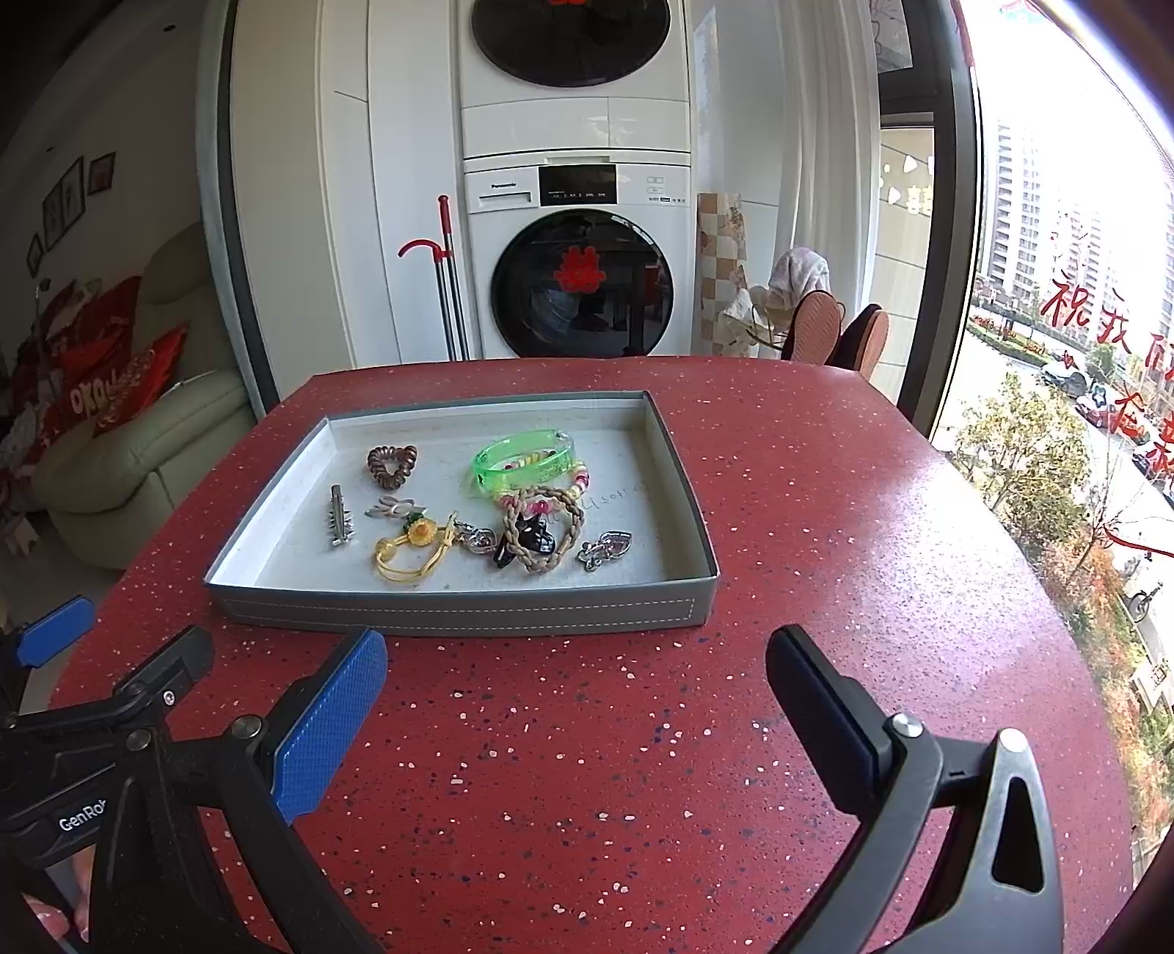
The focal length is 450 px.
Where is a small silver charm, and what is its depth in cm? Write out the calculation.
Pixel: (613, 544)
Opposite edges: (580, 562), (631, 536)
Size in the image = sqrt((631 - 580)^2 + (562 - 536)^2) = 57 px
True size ≈ 3.4 cm
Distance from the camera = focal length * true size / size in the image = 450 * 3.4 / 57 = 26.8 cm
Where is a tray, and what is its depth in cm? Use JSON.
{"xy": [279, 571], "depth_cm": 25.6}
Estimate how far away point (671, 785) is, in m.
0.16
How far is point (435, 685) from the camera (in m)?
0.20
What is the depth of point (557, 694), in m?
0.19
